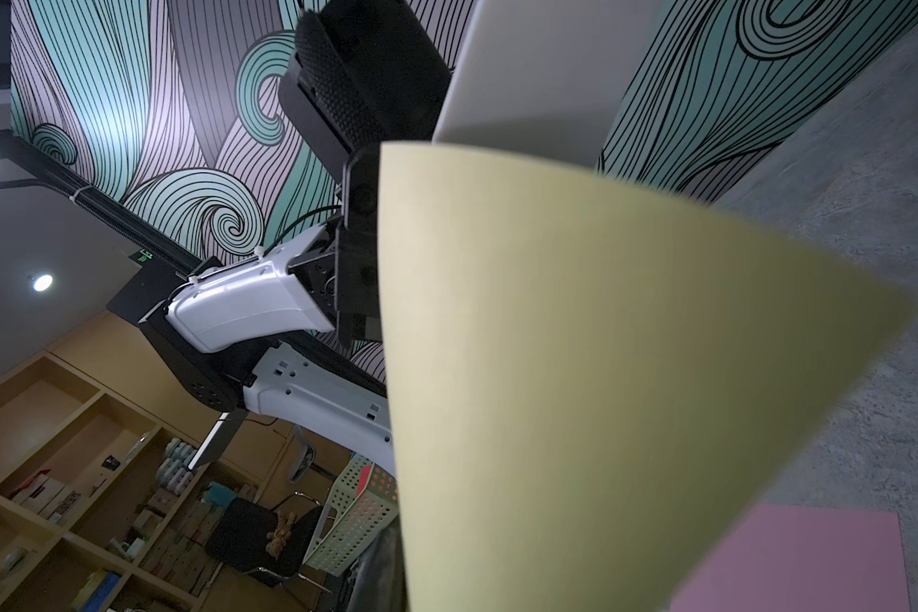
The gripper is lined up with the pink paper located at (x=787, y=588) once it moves nine inches to the right and six inches down.
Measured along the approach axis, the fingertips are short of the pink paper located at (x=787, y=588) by three inches.
